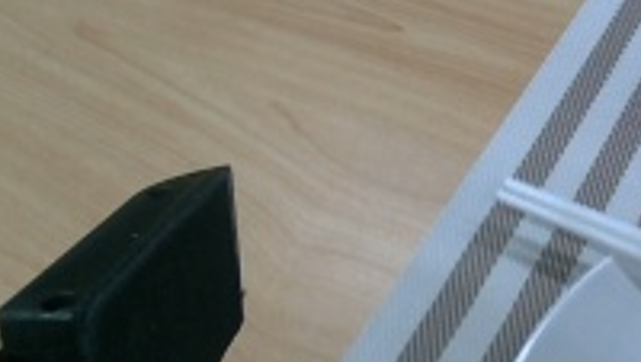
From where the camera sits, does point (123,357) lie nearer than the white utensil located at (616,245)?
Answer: Yes
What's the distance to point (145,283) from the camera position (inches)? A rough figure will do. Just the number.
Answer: 3
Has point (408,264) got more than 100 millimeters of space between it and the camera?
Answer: Yes
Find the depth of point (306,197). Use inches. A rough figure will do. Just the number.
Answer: 10
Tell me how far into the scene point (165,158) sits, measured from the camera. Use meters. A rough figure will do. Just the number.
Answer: 0.28
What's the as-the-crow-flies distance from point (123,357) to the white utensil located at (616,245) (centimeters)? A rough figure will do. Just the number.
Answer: 16
